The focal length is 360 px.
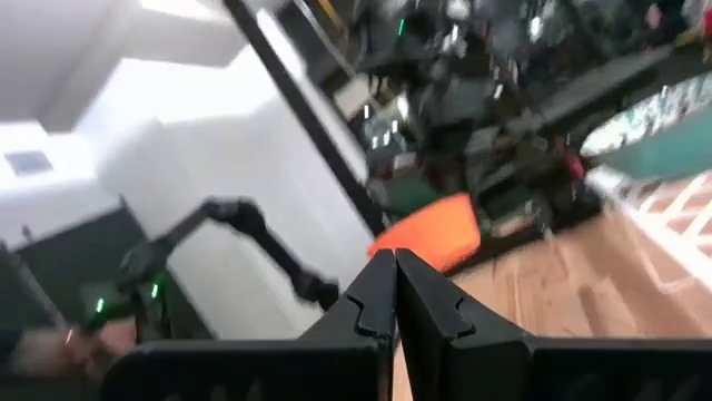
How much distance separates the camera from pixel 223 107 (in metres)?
3.202

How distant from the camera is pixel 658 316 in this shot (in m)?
0.382

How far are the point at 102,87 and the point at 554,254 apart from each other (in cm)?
339.9

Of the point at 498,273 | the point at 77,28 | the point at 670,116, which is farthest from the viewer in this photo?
the point at 77,28

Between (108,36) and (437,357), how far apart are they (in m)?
3.553

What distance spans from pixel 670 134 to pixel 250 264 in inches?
111.28

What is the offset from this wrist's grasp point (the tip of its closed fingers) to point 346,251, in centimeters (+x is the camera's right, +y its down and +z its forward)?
(-15.9, 44.8, 334.9)

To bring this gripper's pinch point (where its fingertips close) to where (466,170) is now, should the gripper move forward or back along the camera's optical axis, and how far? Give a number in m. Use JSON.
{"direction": "forward", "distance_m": 0.272}

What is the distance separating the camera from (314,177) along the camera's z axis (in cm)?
342.5

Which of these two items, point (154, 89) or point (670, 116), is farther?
point (154, 89)

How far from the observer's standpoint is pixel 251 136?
3276 millimetres

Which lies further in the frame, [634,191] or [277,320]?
[277,320]

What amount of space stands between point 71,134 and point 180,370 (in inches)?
148.75

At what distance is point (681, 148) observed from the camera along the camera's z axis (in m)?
0.298

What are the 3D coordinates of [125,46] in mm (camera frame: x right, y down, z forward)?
(-1851, -1213, 2806)

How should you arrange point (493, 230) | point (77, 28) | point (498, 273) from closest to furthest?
1. point (498, 273)
2. point (493, 230)
3. point (77, 28)

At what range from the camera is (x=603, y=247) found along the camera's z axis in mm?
554

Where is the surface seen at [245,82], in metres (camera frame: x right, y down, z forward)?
(-1.107, -1.124, 3.430)

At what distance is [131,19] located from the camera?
275.0 cm

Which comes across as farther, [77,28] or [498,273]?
[77,28]

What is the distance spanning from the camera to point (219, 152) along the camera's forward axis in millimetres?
3045

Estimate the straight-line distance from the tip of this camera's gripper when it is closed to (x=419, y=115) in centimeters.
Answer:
29.8

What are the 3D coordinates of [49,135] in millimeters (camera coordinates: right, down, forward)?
(-2514, -534, 2888)

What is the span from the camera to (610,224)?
600 millimetres

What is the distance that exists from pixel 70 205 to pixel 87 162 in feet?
1.450

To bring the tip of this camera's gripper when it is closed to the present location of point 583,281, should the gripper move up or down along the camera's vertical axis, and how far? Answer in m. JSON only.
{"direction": "down", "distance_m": 0.094}

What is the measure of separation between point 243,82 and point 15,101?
166.8 cm
